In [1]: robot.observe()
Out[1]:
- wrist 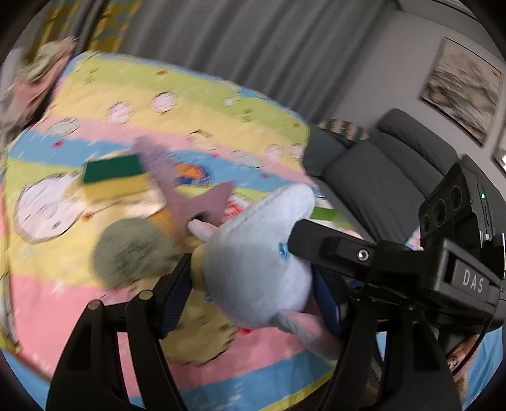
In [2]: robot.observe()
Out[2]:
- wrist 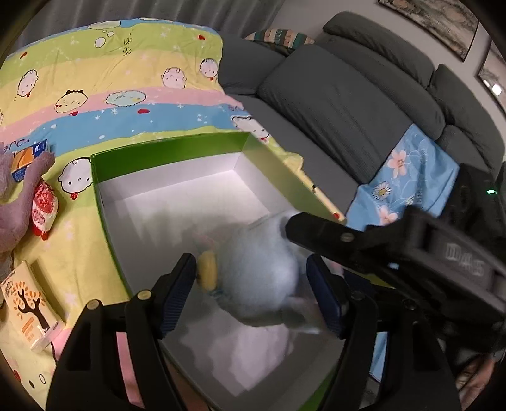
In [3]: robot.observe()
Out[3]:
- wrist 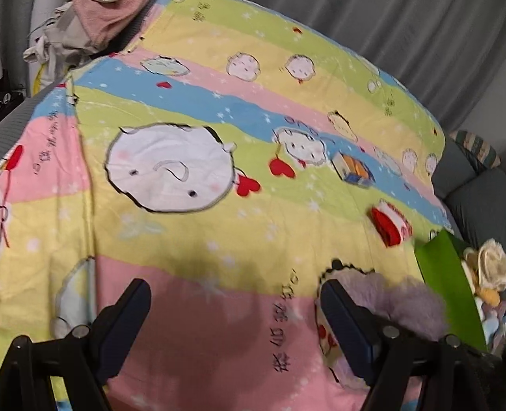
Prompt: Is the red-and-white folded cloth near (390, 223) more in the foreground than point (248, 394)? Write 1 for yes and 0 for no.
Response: 0

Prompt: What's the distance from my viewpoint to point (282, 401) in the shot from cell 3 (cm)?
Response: Approx. 13 centimetres

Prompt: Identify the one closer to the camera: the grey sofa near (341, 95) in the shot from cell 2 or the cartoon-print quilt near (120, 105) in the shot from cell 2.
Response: The cartoon-print quilt

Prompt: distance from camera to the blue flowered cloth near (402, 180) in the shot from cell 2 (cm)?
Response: Approx. 48 centimetres

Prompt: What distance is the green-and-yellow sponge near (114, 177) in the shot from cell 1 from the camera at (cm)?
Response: Approx. 18 centimetres

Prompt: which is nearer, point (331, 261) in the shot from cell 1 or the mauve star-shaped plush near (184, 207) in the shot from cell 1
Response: Point (331, 261) in the shot from cell 1

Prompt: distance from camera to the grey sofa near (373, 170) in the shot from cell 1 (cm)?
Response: Approx. 81 centimetres

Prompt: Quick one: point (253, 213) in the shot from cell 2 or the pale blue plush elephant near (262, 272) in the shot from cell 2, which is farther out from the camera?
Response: Point (253, 213) in the shot from cell 2

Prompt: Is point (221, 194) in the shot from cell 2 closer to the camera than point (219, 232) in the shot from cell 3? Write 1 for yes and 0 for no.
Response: 0

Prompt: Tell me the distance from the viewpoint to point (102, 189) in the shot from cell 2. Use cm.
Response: Approx. 15 centimetres

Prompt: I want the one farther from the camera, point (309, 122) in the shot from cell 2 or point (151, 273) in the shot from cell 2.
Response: Point (309, 122) in the shot from cell 2

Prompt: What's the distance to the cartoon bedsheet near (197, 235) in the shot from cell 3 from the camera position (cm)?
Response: Approx. 21 centimetres

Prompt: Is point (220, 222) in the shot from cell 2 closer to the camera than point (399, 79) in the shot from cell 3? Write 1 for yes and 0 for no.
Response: 1

